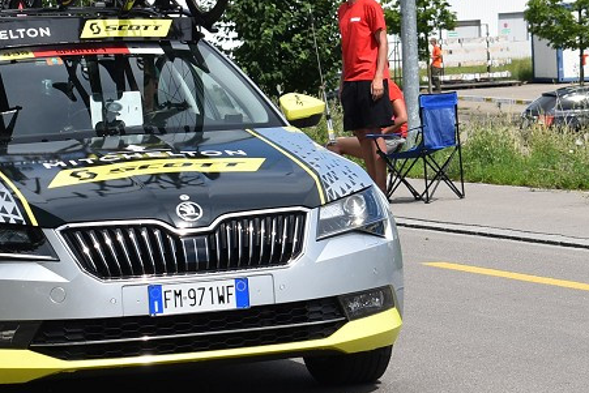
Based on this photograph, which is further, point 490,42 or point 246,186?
point 490,42

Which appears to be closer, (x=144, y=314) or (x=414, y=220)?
(x=144, y=314)

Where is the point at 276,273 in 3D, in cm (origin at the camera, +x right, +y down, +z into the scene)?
(-7, 30, 746)

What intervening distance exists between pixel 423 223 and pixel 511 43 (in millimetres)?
54759

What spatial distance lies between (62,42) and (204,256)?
1967mm

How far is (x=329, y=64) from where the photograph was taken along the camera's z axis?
28380mm

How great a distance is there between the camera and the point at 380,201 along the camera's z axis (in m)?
8.04

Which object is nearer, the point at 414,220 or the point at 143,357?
the point at 143,357

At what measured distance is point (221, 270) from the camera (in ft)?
24.3

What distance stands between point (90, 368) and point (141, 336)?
0.23 metres

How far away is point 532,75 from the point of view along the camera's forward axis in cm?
6620

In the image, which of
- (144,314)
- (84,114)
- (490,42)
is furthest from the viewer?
(490,42)

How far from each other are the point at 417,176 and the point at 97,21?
39.6 ft

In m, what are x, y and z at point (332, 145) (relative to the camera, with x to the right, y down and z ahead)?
(0.37, -0.49, 18.36)

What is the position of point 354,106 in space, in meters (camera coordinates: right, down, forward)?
(0.58, -0.87, 18.33)

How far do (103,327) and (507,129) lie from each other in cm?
1640

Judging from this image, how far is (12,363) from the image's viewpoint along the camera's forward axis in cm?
735

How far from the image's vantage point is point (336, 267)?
7.59m

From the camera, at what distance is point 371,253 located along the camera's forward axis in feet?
25.4

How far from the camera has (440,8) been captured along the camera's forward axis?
193 ft

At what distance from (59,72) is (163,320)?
1.88 metres

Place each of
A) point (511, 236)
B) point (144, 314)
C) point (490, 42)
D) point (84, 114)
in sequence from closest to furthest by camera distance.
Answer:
point (144, 314) < point (84, 114) < point (511, 236) < point (490, 42)

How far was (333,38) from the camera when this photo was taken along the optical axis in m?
28.2
